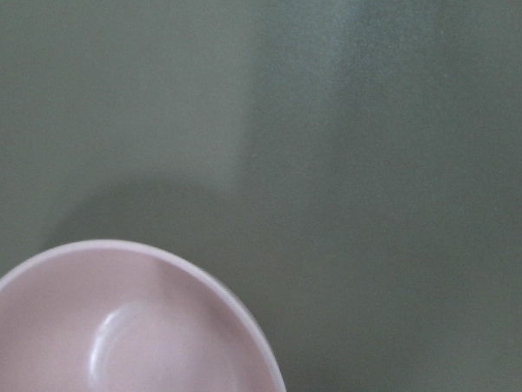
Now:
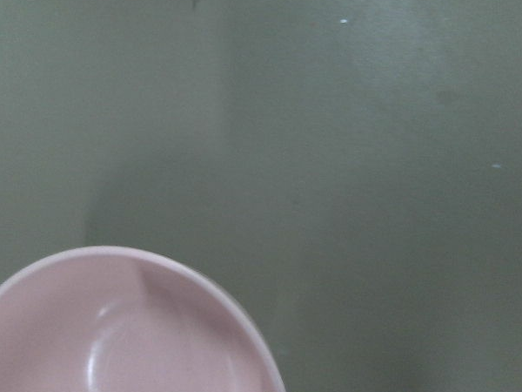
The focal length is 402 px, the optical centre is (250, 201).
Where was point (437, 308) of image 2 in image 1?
[182, 112]
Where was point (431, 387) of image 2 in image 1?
[158, 198]
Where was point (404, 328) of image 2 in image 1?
[142, 130]
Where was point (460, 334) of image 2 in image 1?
[200, 145]
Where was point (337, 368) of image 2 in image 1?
[63, 165]
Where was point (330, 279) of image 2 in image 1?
[74, 63]
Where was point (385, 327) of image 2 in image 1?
[123, 125]
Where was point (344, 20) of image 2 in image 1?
out of view
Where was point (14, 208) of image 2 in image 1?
out of view
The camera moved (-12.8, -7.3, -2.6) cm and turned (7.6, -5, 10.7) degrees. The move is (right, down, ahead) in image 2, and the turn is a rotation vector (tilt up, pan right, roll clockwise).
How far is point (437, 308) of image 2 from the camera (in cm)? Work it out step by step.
In image 1: (182, 112)
Lens distortion: small
With the camera's turn undone = (182, 112) rotated by (-7.6, 5, -10.7) degrees = (208, 178)
Shift in x = 208 − 437 = -229 px
Pixels from centre = 208 − 250 = -42 px
Depth = (focal length × move right − pixels from centre × move ahead) / shift = (402 × (-12.8) − (-42) × (-2.6)) / (-229) = (-5145.6 − 109.2) / (-229) = -5254.8 / (-229) = 22.9 cm
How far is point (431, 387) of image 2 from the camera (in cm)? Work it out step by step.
In image 1: (158, 198)
Lens distortion: small
With the camera's turn undone = (158, 198) rotated by (-7.6, 5, -10.7) degrees = (199, 265)
Shift in x = 199 − 431 = -232 px
Pixels from centre = 199 − 250 = -51 px
Depth = (focal length × move right − pixels from centre × move ahead) / shift = (402 × (-12.8) − (-51) × (-2.6)) / (-232) = (-5145.6 − 132.6) / (-232) = -5278.2 / (-232) = 22.8 cm
